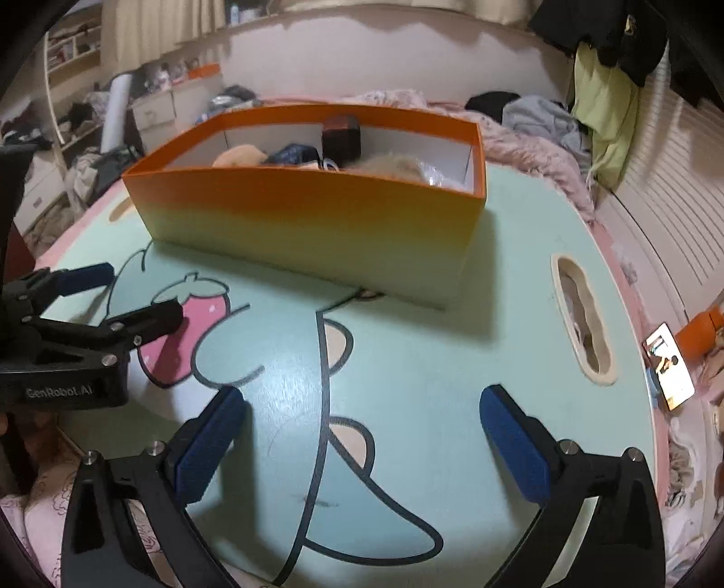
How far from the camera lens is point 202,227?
150 mm

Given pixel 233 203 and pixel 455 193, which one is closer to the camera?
pixel 455 193

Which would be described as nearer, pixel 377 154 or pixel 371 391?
pixel 371 391

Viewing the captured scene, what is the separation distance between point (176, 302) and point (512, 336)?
0.601 ft

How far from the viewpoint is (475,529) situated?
0.257ft

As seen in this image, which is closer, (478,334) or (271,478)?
(271,478)

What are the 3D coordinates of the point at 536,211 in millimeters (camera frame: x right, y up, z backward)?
(162, 89, -210)

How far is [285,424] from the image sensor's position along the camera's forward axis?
0.355 feet

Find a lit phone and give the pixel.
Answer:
[670,367]

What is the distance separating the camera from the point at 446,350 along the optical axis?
130 mm

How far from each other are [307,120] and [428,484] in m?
0.263

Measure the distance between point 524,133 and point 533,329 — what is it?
112.2 centimetres

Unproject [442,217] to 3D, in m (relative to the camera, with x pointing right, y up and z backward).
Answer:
(0.031, 0.035, -0.100)

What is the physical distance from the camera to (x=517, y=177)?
0.813 ft

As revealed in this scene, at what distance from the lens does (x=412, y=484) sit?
0.305 ft

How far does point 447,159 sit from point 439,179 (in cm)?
3.5

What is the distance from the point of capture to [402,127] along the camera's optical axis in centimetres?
18.0

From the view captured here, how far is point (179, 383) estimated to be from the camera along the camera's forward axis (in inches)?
4.57
